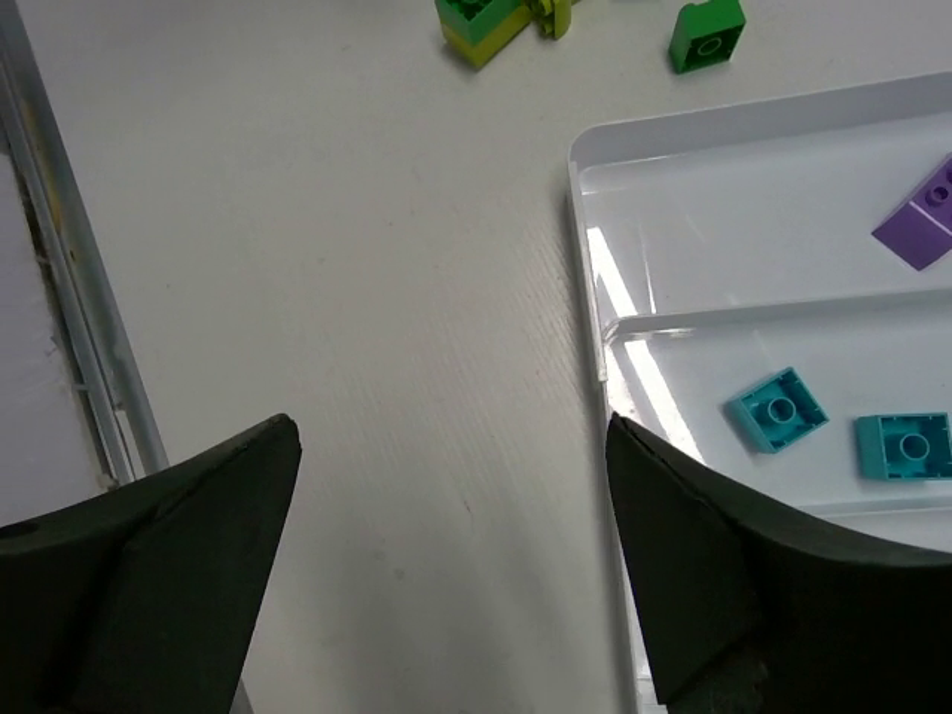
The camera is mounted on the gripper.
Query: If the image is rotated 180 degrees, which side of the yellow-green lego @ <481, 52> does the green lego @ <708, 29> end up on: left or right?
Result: left
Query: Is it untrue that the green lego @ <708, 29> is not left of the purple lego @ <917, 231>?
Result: yes
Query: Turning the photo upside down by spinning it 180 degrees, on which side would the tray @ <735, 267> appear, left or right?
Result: left
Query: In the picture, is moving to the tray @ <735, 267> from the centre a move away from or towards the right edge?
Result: towards
